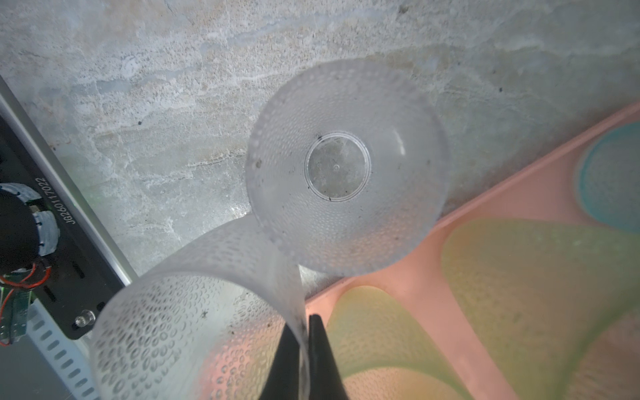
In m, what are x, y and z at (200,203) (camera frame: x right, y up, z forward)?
(-0.081, -0.003, 0.178)

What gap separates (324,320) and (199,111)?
176 millimetres

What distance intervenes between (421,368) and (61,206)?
278 millimetres

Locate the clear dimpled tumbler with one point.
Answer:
(173, 329)

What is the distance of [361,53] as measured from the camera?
148 millimetres

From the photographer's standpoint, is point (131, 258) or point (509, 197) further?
point (131, 258)

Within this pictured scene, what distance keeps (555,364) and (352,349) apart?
64 millimetres

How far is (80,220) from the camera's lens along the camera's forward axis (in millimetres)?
192

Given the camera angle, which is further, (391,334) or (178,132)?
(178,132)

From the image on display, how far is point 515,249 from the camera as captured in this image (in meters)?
0.093

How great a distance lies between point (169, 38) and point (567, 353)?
0.246 metres

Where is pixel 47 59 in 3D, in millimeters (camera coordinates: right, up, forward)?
(-202, 105, 178)

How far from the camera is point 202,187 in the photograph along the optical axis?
176 millimetres

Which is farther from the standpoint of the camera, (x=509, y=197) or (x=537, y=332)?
(x=509, y=197)

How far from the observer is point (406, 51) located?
14.4 cm

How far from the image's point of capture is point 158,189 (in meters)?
0.181

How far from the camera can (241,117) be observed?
6.46 inches

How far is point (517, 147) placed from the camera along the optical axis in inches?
5.65
